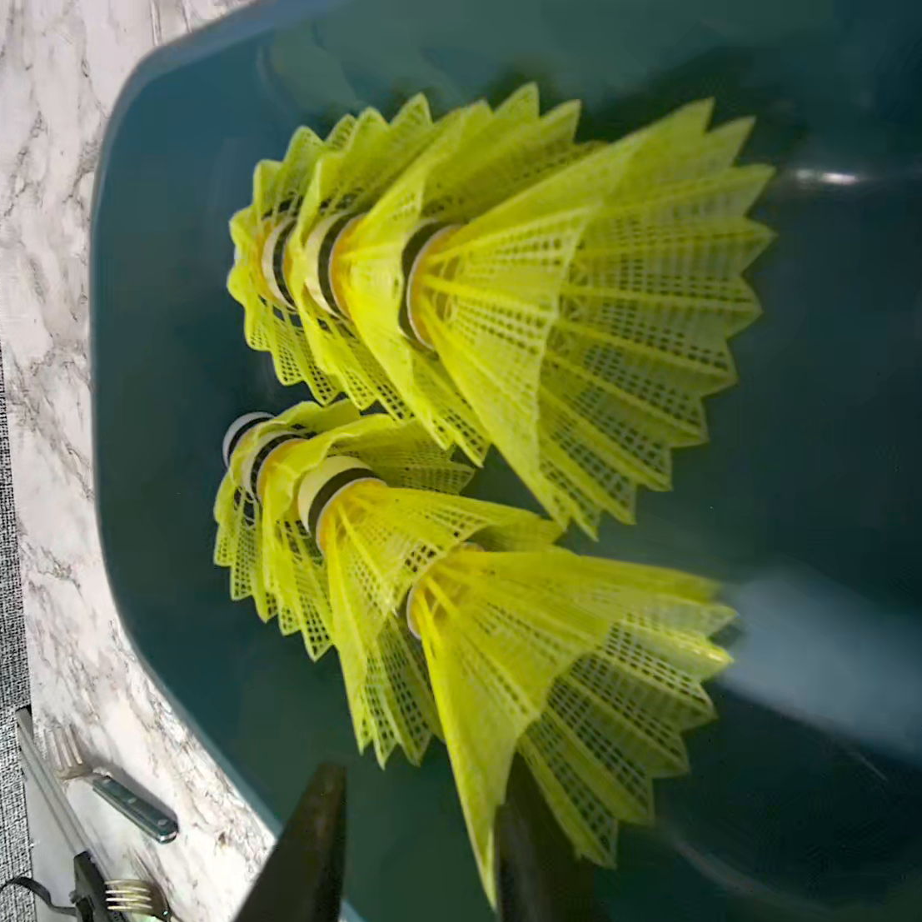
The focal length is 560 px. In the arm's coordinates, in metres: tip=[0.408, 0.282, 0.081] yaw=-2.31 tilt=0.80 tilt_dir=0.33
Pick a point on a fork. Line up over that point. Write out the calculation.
Fork: at (159, 823)
Going straight down, the gripper lands at: (589, 670)
Error right in the image ≈ -0.286 m
Error up in the image ≈ -0.185 m
Image right, in the arm's axes = (cos(yaw), sin(yaw)) = (cos(-2.31), sin(-2.31)) = (-0.674, -0.739)
Image up, in the arm's axes = (-sin(yaw), cos(yaw)) = (0.739, -0.674)
Move = error right · image right + error up · image up = -0.286 · (-0.674, -0.739) + (-0.185) · (0.739, -0.674) = (0.056, 0.336) m
New position = tip + move = (0.408, 0.282) + (0.056, 0.336) = (0.464, 0.618) m
Distance to move = √(0.056² + 0.336²) = 0.341 m
Lined up to begin with (within 0.02 m)? 0.341 ≥ 0.02, so no
